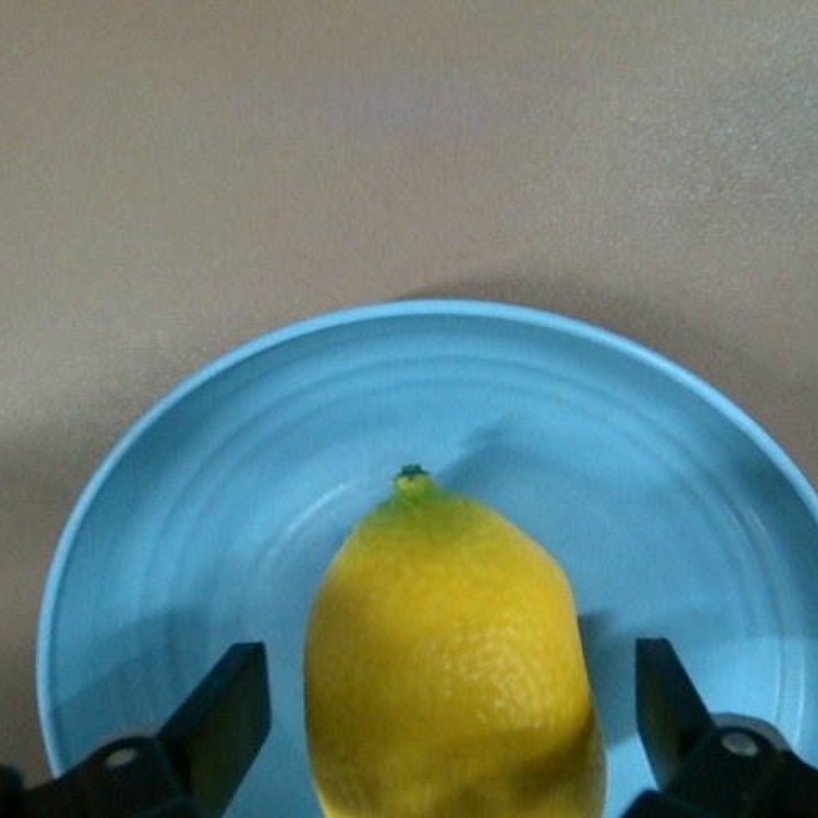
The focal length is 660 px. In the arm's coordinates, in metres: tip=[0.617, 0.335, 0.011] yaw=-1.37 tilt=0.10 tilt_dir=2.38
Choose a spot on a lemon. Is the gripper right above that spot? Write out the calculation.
Lemon: pixel (454, 656)
Where the gripper would land: (453, 651)
Error right in the picture ≈ 0.007 m
Error up in the picture ≈ 0.023 m
Picture right, in the arm's axes = (cos(yaw), sin(yaw)) = (cos(-1.37), sin(-1.37)) = (0.199, -0.980)
Picture up, in the arm's axes = (-sin(yaw), cos(yaw)) = (0.980, 0.199)
Move = error right × picture right + error up × picture up = 0.007 × (0.199, -0.980) + 0.023 × (0.980, 0.199) = (0.024, -0.002) m
Target = tip + move = (0.617, 0.335) + (0.024, -0.002) = (0.641, 0.333) m
Length of the move = √(0.024² + (-0.002)²) = 0.024 m
Lined up (within 0.02 m)? 0.024 ≥ 0.02, so no
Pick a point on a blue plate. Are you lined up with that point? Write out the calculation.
Blue plate: pixel (663, 460)
Where the gripper would land: (453, 651)
Error right in the picture ≈ 0.051 m
Error up in the picture ≈ 0.048 m
Picture right, in the arm's axes = (cos(yaw), sin(yaw)) = (cos(-1.37), sin(-1.37)) = (0.199, -0.980)
Picture up, in the arm's axes = (-sin(yaw), cos(yaw)) = (0.980, 0.199)
Move = error right × picture right + error up × picture up = 0.051 × (0.199, -0.980) + 0.048 × (0.980, 0.199) = (0.057, -0.040) m
Target = tip + move = (0.617, 0.335) + (0.057, -0.040) = (0.674, 0.295) m
Length of the move = √(0.057² + (-0.040)²) = 0.070 m
Lined up (within 0.02 m)? 0.070 ≥ 0.02, so no
